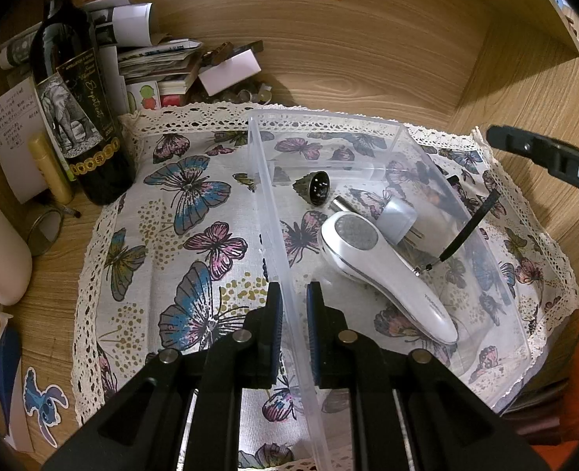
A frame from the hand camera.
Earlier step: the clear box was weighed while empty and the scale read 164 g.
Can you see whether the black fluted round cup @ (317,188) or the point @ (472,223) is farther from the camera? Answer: The black fluted round cup.
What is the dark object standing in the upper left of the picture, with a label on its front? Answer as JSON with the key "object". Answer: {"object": "bottle"}
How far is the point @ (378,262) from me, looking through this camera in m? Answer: Around 0.160 meters.
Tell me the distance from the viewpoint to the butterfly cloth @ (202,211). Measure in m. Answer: Around 0.206 meters.
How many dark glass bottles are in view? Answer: Just one
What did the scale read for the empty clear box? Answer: 164 g
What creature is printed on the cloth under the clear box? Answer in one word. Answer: Butterfly
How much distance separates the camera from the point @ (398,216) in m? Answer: Around 0.195 meters.
